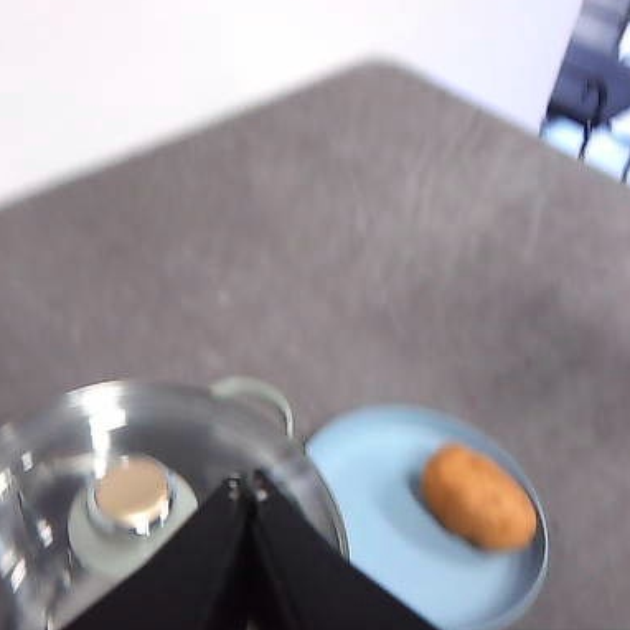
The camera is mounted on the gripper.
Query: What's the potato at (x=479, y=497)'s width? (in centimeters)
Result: Edge to edge, the potato at (x=479, y=497) spans 6.6 centimeters.
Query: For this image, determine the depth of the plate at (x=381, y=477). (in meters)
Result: Looking through the camera, the plate at (x=381, y=477) is about 0.635 meters away.
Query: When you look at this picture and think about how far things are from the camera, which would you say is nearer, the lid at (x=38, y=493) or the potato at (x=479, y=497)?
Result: Of the lid at (x=38, y=493) and the potato at (x=479, y=497), the camera is closer to the lid.
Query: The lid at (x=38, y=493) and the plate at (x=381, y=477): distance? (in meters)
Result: In the real scene, the lid at (x=38, y=493) and the plate at (x=381, y=477) are separated by 0.294 meters, point to point.
